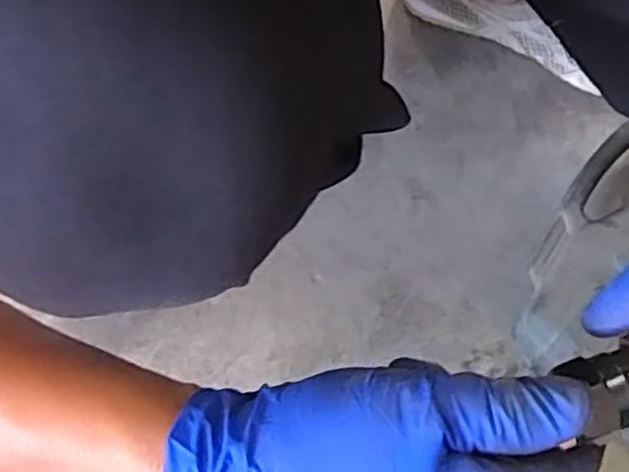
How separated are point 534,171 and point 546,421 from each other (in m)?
0.398

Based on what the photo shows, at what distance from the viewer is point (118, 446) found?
0.244m

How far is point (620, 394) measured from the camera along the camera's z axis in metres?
0.237

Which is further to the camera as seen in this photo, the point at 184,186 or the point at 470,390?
the point at 470,390

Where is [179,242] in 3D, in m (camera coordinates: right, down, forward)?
(-0.032, 0.002, 0.177)

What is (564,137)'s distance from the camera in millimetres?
609

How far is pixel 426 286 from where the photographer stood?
1.804 ft

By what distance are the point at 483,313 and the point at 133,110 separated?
427 mm

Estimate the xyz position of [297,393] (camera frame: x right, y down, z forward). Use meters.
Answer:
(-0.005, 0.053, 0.245)

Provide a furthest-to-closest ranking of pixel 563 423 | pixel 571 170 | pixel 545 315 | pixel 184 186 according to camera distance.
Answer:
pixel 571 170 > pixel 545 315 > pixel 563 423 > pixel 184 186

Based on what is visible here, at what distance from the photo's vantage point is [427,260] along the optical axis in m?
0.559

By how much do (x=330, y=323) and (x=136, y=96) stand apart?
0.398 m

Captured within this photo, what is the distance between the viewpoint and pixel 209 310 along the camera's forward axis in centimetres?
54.6

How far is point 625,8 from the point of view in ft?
1.331

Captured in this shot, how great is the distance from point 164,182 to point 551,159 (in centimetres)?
49.3

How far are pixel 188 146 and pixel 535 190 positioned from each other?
0.471 m

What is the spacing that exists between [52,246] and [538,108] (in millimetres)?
528

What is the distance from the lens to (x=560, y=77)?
2.050 ft

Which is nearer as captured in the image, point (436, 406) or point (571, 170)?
point (436, 406)

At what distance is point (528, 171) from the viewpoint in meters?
0.594

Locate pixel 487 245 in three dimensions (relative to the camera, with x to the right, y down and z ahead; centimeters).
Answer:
(13.5, 0.7, 56.6)

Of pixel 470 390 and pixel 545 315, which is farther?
pixel 545 315

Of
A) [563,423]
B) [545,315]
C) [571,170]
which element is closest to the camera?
[563,423]
